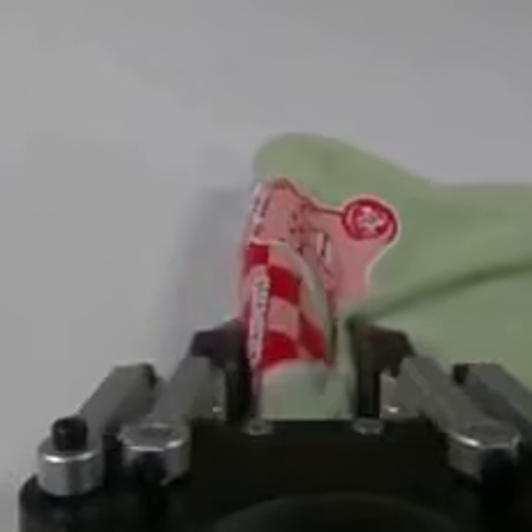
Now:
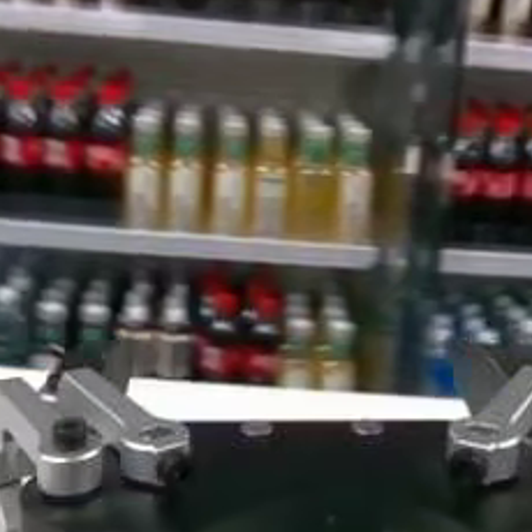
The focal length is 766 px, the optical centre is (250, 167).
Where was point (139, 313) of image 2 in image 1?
out of view
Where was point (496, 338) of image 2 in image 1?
out of view
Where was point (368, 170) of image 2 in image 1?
out of view
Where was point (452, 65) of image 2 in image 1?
out of view
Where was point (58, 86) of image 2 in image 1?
out of view
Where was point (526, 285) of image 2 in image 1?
out of view
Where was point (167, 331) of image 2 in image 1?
out of view
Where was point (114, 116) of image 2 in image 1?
out of view
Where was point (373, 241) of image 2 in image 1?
out of view
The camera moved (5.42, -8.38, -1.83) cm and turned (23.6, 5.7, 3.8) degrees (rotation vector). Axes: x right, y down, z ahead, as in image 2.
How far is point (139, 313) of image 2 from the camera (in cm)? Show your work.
Same point in image 1: out of view, so can't triangulate
Depth by eye ~ 132.8 cm
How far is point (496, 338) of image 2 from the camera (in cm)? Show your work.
Same point in image 1: out of view, so can't triangulate
Depth by eye ~ 137.1 cm
